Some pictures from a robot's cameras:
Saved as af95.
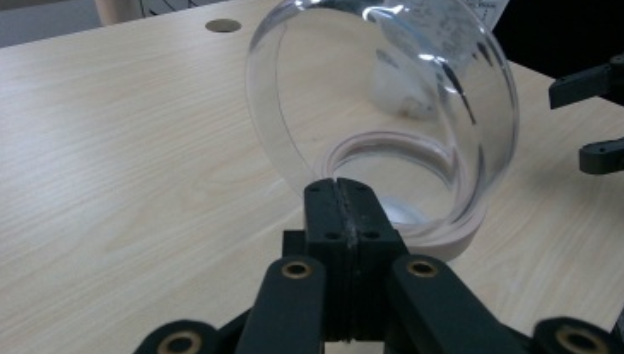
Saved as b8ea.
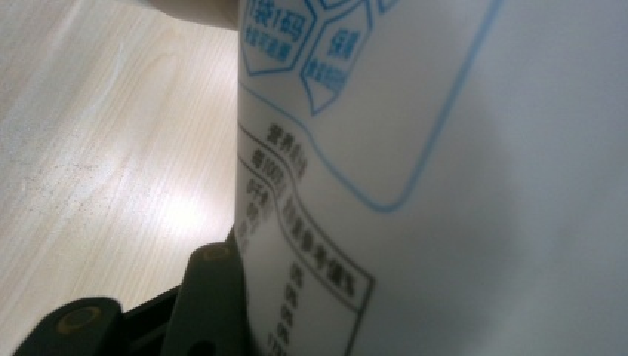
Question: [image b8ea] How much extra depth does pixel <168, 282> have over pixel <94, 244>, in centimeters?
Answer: Just about 11.3 centimeters.

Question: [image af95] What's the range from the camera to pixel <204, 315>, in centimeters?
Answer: That's 21.4 centimeters.

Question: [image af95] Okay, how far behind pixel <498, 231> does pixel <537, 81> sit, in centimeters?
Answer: That's about 17.9 centimeters.

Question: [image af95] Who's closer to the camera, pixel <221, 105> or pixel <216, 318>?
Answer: I'd say pixel <216, 318>.

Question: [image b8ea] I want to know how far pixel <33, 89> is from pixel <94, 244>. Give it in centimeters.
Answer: The distance is about 9.0 centimeters.

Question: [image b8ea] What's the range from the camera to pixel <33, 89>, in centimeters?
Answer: 12.0 centimeters, roughly.

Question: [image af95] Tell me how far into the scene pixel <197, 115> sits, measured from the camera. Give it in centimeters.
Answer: I'd say 35.4 centimeters.

